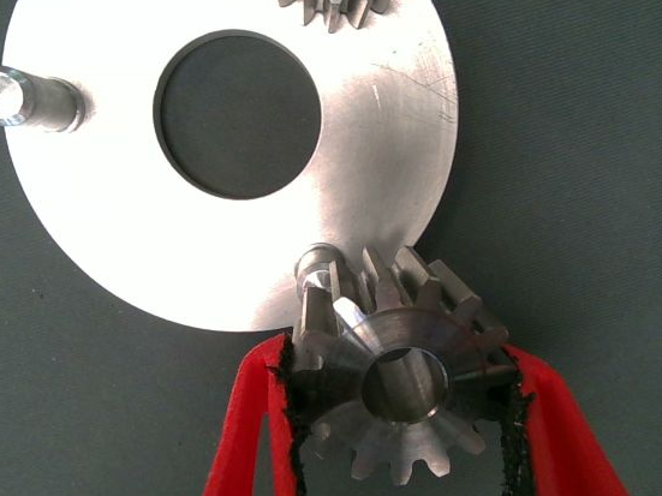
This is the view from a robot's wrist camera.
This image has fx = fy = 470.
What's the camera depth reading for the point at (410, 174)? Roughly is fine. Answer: 14 centimeters
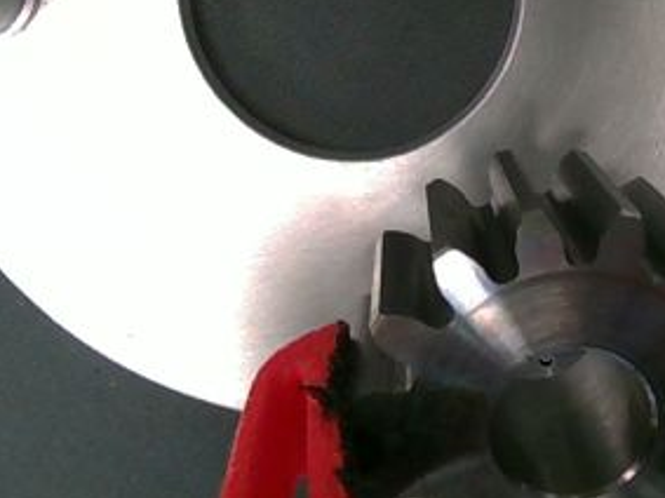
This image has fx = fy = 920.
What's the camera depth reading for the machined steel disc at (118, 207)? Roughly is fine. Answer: 14 centimeters
